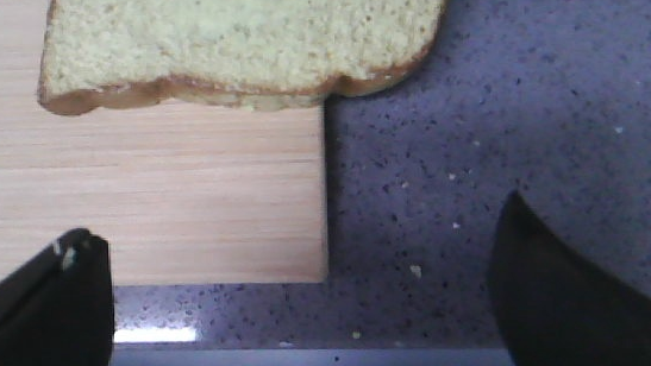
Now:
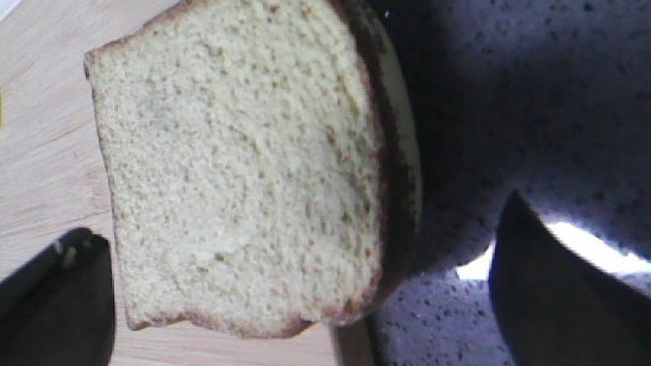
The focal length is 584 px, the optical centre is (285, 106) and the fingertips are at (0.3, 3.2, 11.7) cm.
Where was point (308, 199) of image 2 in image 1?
out of view
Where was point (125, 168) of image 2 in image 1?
out of view
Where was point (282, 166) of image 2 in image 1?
out of view
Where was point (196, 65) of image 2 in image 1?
out of view
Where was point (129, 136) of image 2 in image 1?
out of view
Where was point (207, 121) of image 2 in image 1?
out of view
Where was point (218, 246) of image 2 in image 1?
[242, 18]
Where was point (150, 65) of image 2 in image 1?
out of view
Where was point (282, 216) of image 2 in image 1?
out of view
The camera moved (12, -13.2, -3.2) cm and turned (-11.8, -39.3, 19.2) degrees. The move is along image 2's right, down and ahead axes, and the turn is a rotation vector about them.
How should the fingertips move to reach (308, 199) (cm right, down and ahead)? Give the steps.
Same point in image 1: out of view, so can't triangulate
Depth by eye ≈ 16.4 cm
Right of the camera = (x − centre x) × depth / focal length = (308 − 285) × 16.4 / 584 = 0.6 cm
Down from the camera = (y − centre y) × depth / focal length = (199 − 106) × 16.4 / 584 = 2.6 cm
From the fingertips = (right, down, depth) − fingertips = (0.6, 2.6, 16.4) − (0.3, 3.2, 11.7) = (0.3, -0.6, 4.7) cm
Between the fingers? no
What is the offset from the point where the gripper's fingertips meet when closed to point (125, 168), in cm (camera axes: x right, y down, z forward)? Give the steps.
Same point in image 1: out of view, so can't triangulate
Depth by eye ≈ 23.7 cm
Right of the camera = (x − centre x) × depth / focal length = (125 − 285) × 23.7 / 584 = -6.5 cm
Down from the camera = (y − centre y) × depth / focal length = (168 − 106) × 23.7 / 584 = 2.5 cm
From the fingertips = (right, down, depth) − fingertips = (-6.5, 2.5, 23.7) − (0.3, 3.2, 11.7) = (-6.8, -0.7, 12.0) cm
Between the fingers? no
